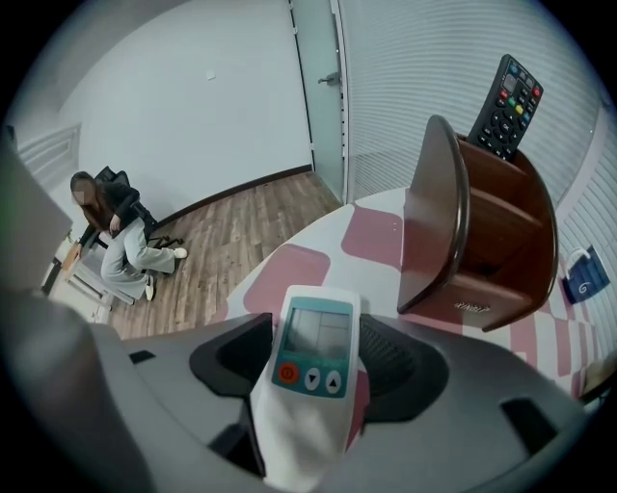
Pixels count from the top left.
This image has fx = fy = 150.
Operator: Which one is more distant from the lens: the spot at (281, 325) or the spot at (415, 139)? Reply in plain English.
Robot: Between the spot at (281, 325) and the spot at (415, 139), the object deeper in the scene is the spot at (415, 139).
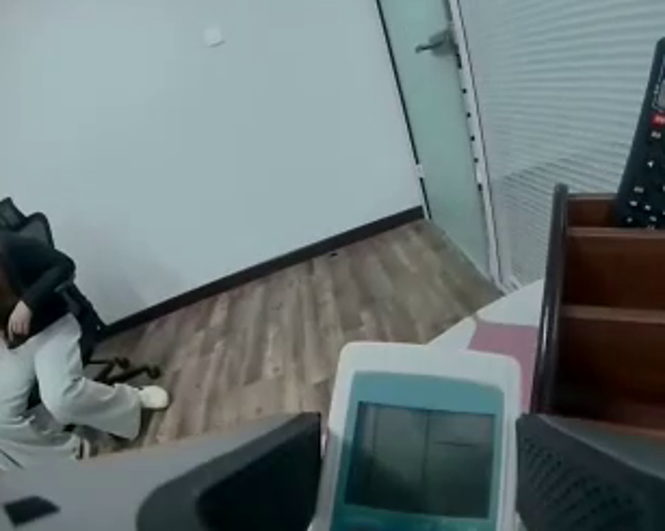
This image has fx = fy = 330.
Operator: Which one is more distant from the lens: the white remote control @ (414, 454) or the wooden container @ (644, 324)? Reply in plain English.
Robot: Between the white remote control @ (414, 454) and the wooden container @ (644, 324), the object deeper in the scene is the wooden container.
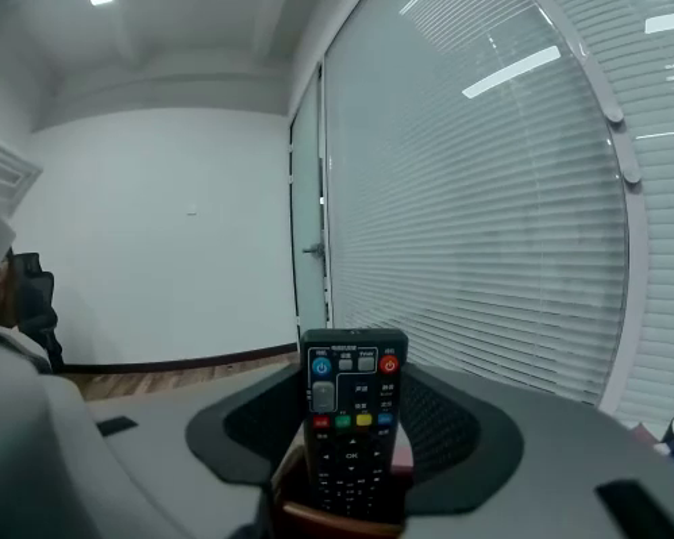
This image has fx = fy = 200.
Operator: Which one is more distant from the lens: the spot at (490, 285) or the spot at (366, 345)? Reply in plain English.
Robot: Between the spot at (490, 285) and the spot at (366, 345), the object deeper in the scene is the spot at (490, 285).
